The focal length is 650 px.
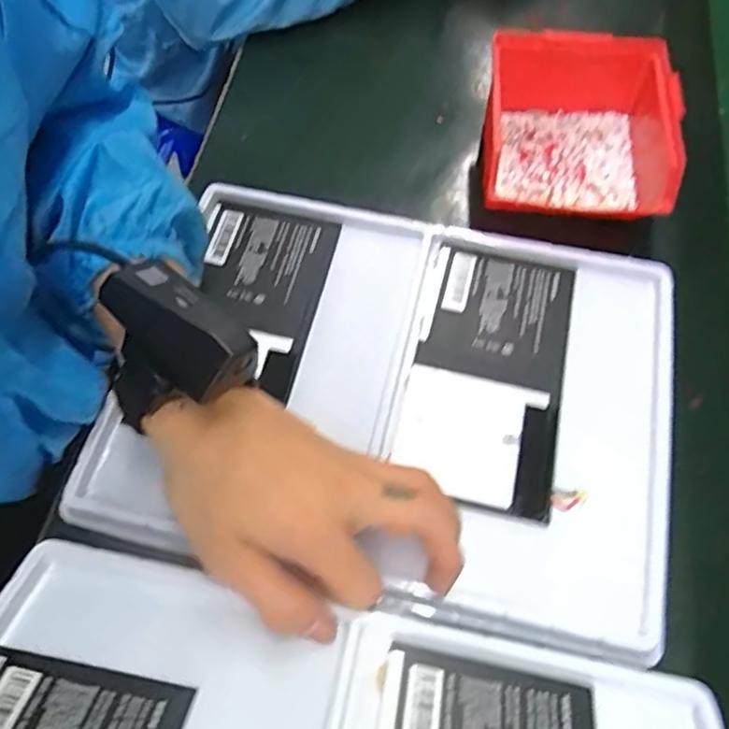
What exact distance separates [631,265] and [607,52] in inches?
6.12

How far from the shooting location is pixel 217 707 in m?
0.275

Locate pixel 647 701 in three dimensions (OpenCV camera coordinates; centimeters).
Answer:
(12.3, 14.7, 28.4)

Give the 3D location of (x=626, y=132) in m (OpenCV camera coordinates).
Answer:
(0.196, -0.173, 0.486)

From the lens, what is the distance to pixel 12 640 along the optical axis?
28.6 cm

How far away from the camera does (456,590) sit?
0.334m

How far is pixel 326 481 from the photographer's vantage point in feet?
0.980

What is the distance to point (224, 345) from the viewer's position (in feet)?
0.876

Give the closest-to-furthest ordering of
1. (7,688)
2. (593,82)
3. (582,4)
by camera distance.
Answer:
(7,688) < (593,82) < (582,4)

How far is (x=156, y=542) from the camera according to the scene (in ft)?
1.142

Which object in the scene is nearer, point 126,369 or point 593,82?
point 126,369

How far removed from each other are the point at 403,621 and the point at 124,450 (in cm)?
18.8

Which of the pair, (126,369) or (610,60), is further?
(610,60)

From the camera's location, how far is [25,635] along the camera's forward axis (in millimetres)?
289

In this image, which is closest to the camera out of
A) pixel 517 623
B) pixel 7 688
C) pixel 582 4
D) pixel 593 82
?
pixel 7 688

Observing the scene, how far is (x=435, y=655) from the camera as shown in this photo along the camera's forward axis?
0.294 meters

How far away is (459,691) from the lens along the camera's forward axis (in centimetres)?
28.5

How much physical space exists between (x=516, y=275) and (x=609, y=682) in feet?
0.798

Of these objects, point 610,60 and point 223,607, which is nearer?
point 223,607

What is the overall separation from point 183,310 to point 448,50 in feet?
1.489

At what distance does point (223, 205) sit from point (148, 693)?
30.5cm

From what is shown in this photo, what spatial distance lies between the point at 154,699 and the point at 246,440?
114 millimetres

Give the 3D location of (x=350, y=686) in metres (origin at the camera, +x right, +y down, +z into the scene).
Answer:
(-0.006, 0.140, 0.283)
